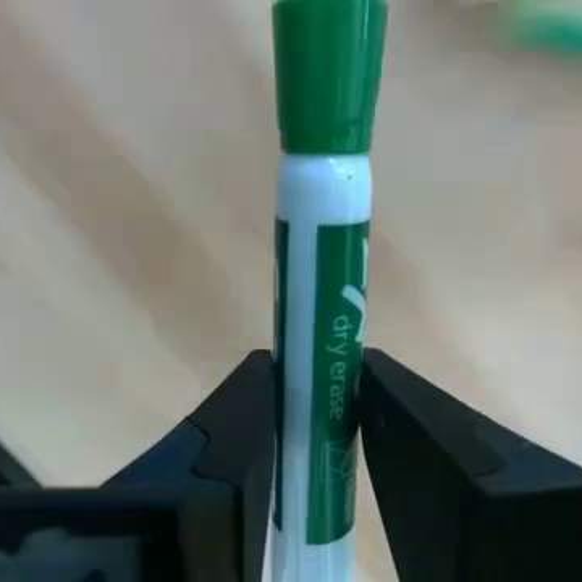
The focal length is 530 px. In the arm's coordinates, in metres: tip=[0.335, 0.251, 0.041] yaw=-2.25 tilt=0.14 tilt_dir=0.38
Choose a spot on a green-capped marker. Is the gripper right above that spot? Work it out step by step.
Green-capped marker: at (320, 257)
Going straight down, the gripper lands at: (326, 376)
Offset right in the image ≈ -0.001 m
Offset up in the image ≈ 0.029 m
Image right, in the arm's axes = (cos(yaw), sin(yaw)) = (cos(-2.25), sin(-2.25)) = (-0.628, -0.778)
Image up, in the arm's axes = (-sin(yaw), cos(yaw)) = (0.778, -0.628)
Move = offset right · image right + offset up · image up = -0.001 · (-0.628, -0.778) + 0.029 · (0.778, -0.628) = (0.023, -0.017) m
Goal = tip + move = (0.335, 0.251) + (0.023, -0.017) = (0.358, 0.234) m
Length of the move = √(0.023² + (-0.017)²) = 0.029 m
Lined up (within 0.02 m)? 0.029 ≥ 0.02, so no
